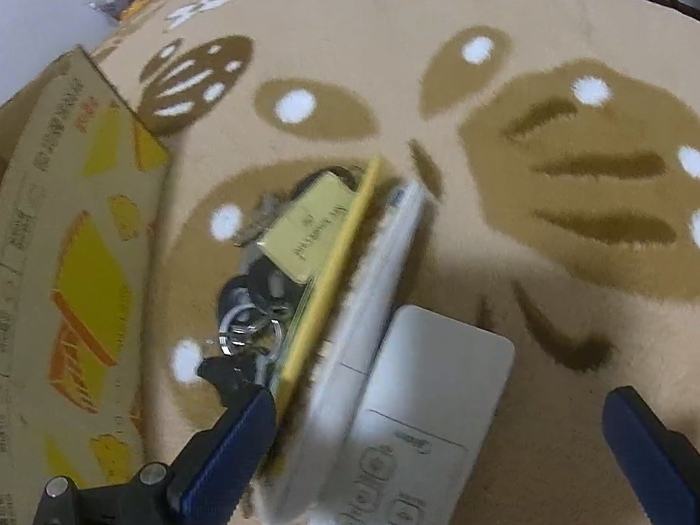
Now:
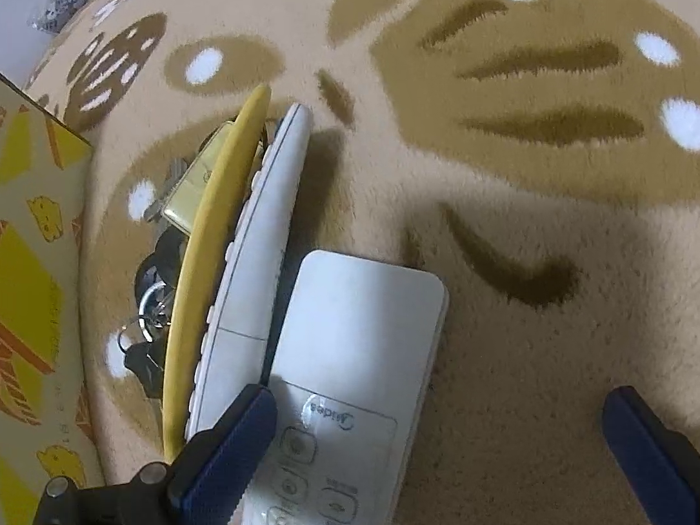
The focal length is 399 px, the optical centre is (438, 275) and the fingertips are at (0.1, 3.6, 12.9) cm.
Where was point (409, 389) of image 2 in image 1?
[479, 424]
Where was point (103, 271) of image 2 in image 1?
[177, 280]
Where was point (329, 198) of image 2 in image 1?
[420, 262]
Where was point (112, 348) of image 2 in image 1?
[181, 354]
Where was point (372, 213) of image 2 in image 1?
[454, 279]
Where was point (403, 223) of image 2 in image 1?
[480, 292]
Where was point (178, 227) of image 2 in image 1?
[271, 259]
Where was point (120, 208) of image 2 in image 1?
[201, 224]
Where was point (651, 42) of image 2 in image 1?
[691, 157]
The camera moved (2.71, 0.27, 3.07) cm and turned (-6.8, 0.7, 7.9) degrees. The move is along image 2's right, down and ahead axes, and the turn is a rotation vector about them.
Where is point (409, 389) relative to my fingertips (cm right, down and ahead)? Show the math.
Same point in image 1: (479, 424)
Lens distortion: small
With the camera's turn undone = (479, 424) rotated by (6.8, -0.7, -7.9) degrees = (489, 366)
Parallax in x = 489 - 409 = 80 px
Pixels from centre = 489 - 438 = 51 px
Depth = (focal length * move right - pixels from centre * move ahead) / parallax = (399 * 2.71 - 51 * 3.07) / 80 = (1081.29 - 156.57) / 80 = 924.72 / 80 = 11.6 cm
Right of the camera = (x - centre x) * depth / focal length = (409 - 438) * 11.6 / 399 = -0.8 cm
Down from the camera = (y - centre y) * depth / focal length = (389 - 275) * 11.6 / 399 = 3.3 cm
Offset = (right, down, depth) - fingertips = (-0.8, 3.3, 11.6) - (0.1, 3.6, 12.9) = (-0.9, -0.3, -1.3) cm
Between the fingers? yes
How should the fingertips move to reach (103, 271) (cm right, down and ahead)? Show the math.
Same point in image 1: (177, 280)
Lens distortion: too large to triangulate
Depth by eye ≈ 14.6 cm
Right of the camera ≈ -16.7 cm
Down from the camera ≈ -0.2 cm
Offset = (right, down, depth) - fingertips = (-16.7, -0.2, 14.6) - (0.1, 3.6, 12.9) = (-16.8, -3.8, 1.7) cm
Between the fingers? no
